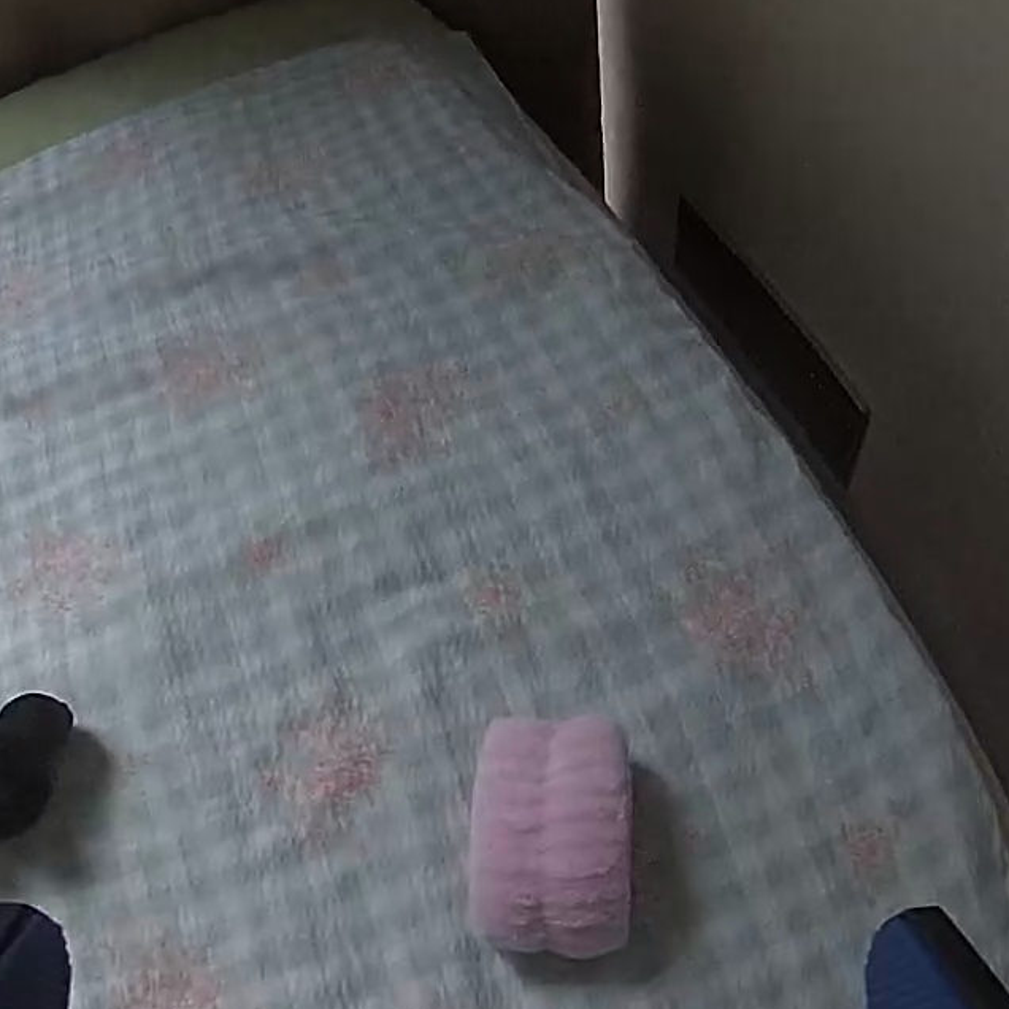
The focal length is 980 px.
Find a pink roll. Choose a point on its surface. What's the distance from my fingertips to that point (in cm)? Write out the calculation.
Where the fingertips would meet: at (469, 913), depth ≈ 12.9 cm
Pink roll: at (554, 838), depth ≈ 30.0 cm
Forward = object depth - fingertip depth = 30.0 - 12.9 = 17.1 cm
Right of the fingertips ≈ 2.8 cm
Down from the fingertips ≈ 2.4 cm
Straight-line distance = sqrt(forward^2 + right^2 + down^2) = sqrt(17.1^2 + 2.8^2 + 2.4^2) = 17.5 cm
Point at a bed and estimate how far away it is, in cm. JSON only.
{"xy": [300, 544], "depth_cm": 40.4}
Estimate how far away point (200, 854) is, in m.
0.356
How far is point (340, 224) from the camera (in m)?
0.481
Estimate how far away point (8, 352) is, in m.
0.481
